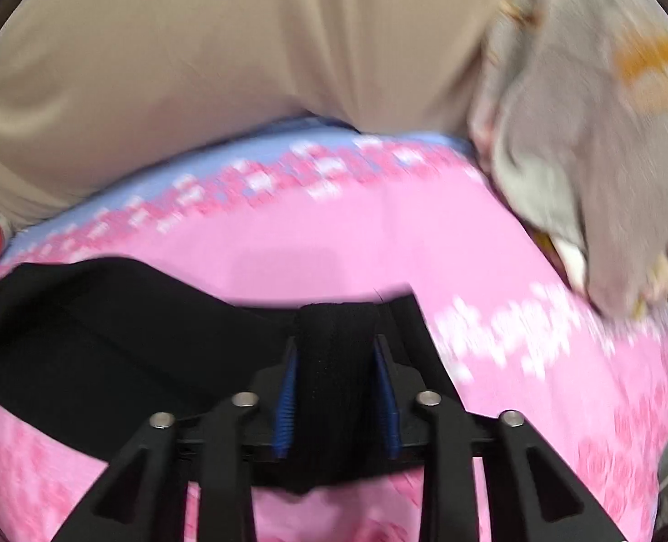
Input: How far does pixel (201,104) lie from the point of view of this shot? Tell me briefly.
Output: Pixel (201,104) has a depth from the camera of 0.325 m.
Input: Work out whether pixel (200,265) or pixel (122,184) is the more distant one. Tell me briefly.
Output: Of pixel (200,265) and pixel (122,184), the camera is farther from pixel (122,184).
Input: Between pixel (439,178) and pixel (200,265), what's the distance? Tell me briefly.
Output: The vector from pixel (439,178) to pixel (200,265) has a length of 0.282 m.
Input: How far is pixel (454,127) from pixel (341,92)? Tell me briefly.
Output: A string stretched from pixel (454,127) to pixel (341,92) would measure 0.183 m.
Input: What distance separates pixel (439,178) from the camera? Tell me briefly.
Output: Relative to the camera, pixel (439,178) sits at a depth of 0.313 m.
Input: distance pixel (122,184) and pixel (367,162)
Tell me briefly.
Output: Measured in 3D, the distance from pixel (122,184) to pixel (367,162) is 0.472 m.
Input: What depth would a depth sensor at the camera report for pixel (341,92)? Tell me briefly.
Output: From the viewpoint of this photo, pixel (341,92) is 0.343 m away.
